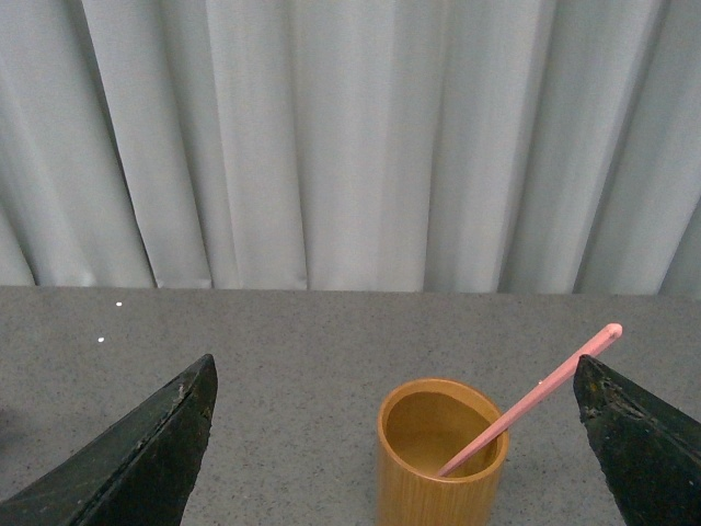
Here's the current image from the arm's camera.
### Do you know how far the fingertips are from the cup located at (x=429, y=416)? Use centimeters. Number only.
24

